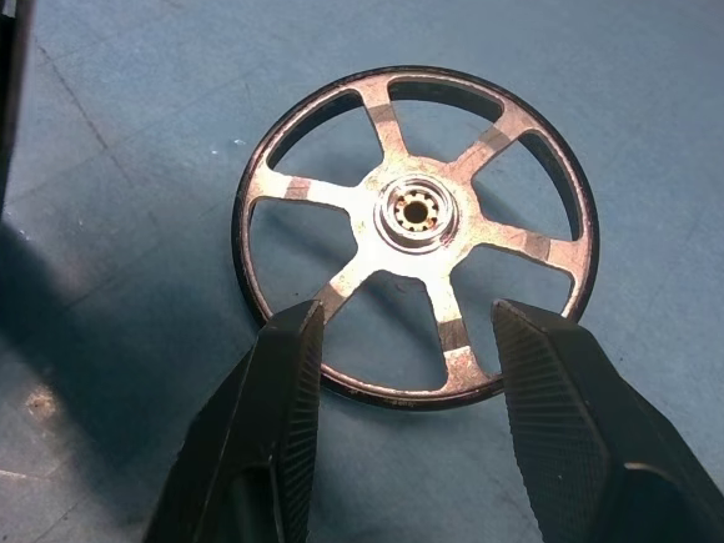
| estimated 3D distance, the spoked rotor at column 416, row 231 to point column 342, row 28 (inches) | 5 |
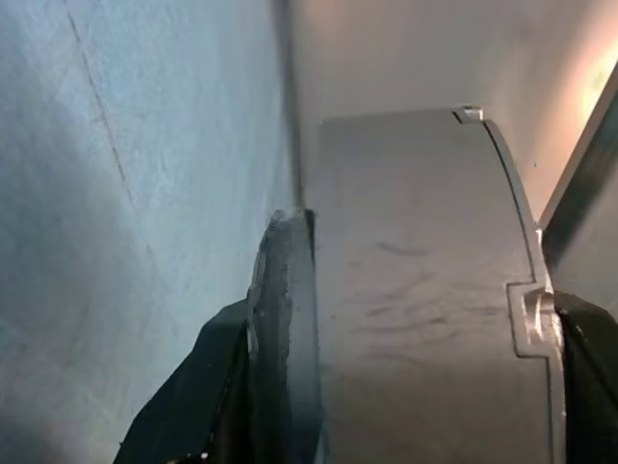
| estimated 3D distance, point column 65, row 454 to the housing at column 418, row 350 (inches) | 3 |
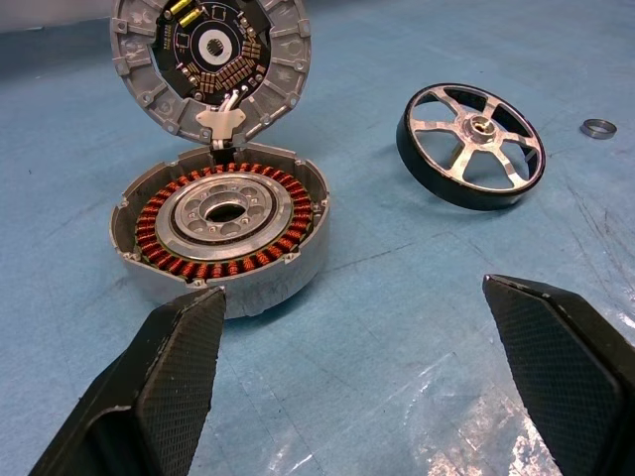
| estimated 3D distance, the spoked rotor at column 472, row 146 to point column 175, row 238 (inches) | 6 |
